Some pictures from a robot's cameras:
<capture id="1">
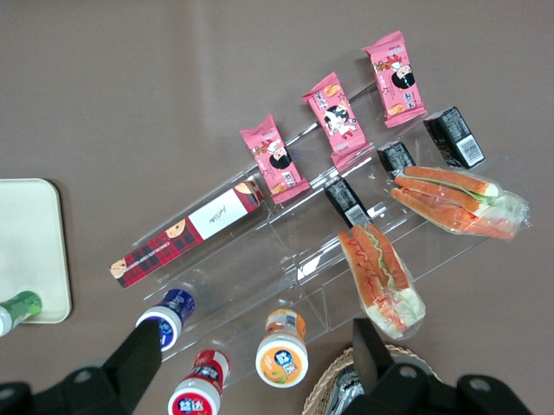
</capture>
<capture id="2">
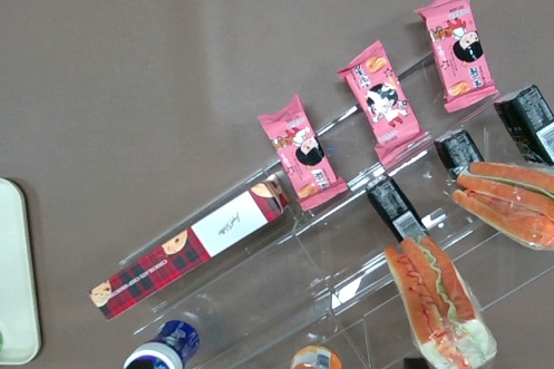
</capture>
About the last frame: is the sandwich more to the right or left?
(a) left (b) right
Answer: (b) right
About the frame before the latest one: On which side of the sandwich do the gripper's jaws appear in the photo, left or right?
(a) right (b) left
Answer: (b) left
